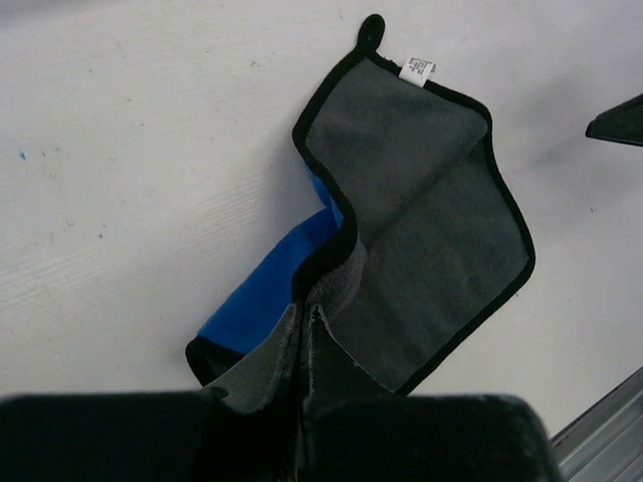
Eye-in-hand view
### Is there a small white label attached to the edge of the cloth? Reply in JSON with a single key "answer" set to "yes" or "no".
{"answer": "yes"}

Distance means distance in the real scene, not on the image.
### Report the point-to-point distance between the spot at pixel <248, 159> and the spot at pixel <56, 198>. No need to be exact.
120 millimeters

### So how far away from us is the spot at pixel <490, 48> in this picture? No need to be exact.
361 millimeters

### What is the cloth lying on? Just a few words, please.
A pale, flat surface

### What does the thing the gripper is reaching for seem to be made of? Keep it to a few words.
Soft fabric

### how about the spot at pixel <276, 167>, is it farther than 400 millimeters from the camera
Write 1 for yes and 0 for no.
0

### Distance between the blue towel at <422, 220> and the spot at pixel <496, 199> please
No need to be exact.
81 millimeters

